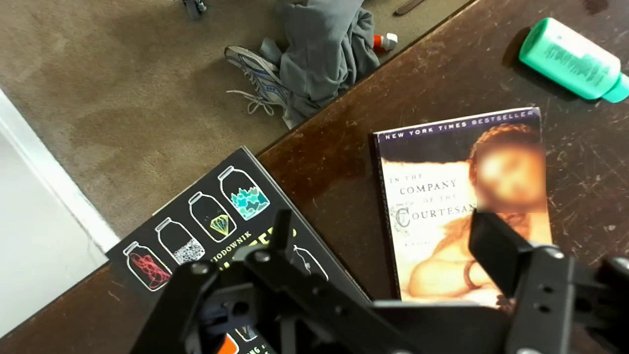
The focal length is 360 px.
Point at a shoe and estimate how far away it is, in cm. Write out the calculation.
Pixel: (261, 70)
Endpoints: (254, 112), (257, 54)
Apparent size = sqrt((257 - 254)^2 + (112 - 54)^2) = 58 px
True size ≈ 17.5 cm
Depth = focal length * true size / apparent size = 360 * 17.5 / 58 = 108.6 cm
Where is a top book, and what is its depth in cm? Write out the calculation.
Pixel: (462, 163)
Endpoints: (387, 224), (545, 202)
Apparent size = sqrt((545 - 387)^2 + (224 - 202)^2) = 160 px
True size ≈ 13.9 cm
Depth = focal length * true size / apparent size = 360 * 13.9 / 160 = 31.3 cm
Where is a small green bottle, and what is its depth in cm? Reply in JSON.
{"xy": [560, 53], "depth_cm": 30.9}
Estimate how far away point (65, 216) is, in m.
1.03
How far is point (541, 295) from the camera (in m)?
0.09
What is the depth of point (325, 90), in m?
0.95
